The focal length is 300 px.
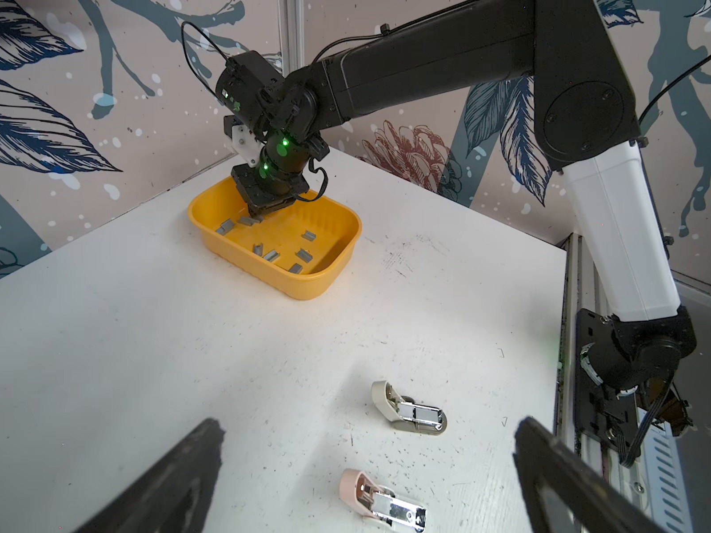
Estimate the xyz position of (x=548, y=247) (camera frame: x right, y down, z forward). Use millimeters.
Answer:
(388, -36, 586)

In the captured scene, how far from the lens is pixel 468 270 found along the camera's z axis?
52.2cm

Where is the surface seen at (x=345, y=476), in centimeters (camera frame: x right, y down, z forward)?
(-0.8, 16.5, 25.6)

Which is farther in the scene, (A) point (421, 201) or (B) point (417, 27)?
(A) point (421, 201)

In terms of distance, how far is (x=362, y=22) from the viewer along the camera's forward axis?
0.589 meters

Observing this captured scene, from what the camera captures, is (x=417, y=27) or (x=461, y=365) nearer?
(x=417, y=27)

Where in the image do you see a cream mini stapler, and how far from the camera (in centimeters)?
(408, 411), 33.9 centimeters

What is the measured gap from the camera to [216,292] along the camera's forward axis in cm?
44.0

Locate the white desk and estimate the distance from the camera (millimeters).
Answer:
(127, 345), 378 millimeters

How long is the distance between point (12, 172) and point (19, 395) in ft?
0.901

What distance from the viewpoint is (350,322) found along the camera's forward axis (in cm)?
43.1

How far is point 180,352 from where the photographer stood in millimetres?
379

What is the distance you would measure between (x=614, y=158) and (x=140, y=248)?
0.593 meters

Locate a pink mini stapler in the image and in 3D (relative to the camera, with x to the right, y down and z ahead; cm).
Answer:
[381, 501], at (2.5, 20.7, 28.6)

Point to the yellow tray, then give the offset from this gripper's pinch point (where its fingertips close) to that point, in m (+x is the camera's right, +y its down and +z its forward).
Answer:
[265, 283], offset (-0.136, -0.025, 0.363)

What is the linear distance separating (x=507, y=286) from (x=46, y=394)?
62.3cm

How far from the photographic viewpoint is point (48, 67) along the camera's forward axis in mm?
401

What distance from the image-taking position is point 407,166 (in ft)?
2.404

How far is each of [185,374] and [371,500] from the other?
0.244m

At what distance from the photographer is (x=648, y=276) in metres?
0.277

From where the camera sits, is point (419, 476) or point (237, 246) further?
point (237, 246)
